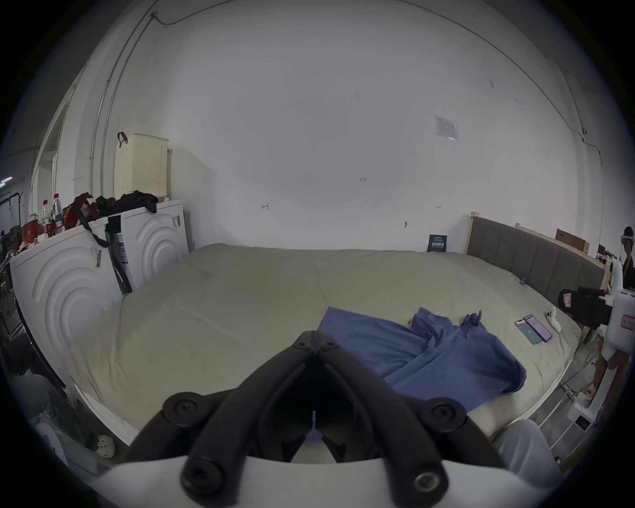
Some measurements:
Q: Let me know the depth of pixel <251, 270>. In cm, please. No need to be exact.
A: ~83 cm
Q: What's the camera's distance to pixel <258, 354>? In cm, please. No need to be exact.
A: ~39 cm
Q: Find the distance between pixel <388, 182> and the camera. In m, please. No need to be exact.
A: ~1.15 m
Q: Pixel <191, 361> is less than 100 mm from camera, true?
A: No
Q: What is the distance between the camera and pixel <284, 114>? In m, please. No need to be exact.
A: ~1.00 m
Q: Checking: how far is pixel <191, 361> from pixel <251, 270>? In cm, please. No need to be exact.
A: ~53 cm
